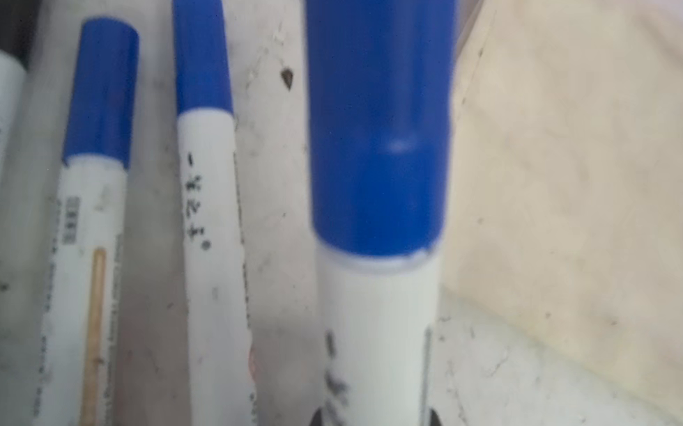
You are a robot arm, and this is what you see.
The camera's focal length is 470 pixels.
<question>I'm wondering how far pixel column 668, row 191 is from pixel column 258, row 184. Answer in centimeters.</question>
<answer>13.2 centimeters</answer>
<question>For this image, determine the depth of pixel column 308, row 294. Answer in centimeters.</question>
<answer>12.5 centimeters</answer>
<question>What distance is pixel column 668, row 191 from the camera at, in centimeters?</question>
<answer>14.7 centimeters</answer>
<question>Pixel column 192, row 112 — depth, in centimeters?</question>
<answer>11.6 centimeters</answer>
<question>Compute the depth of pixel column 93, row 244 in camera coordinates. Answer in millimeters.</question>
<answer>106 millimeters</answer>
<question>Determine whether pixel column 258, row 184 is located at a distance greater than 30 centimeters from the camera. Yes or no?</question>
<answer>no</answer>
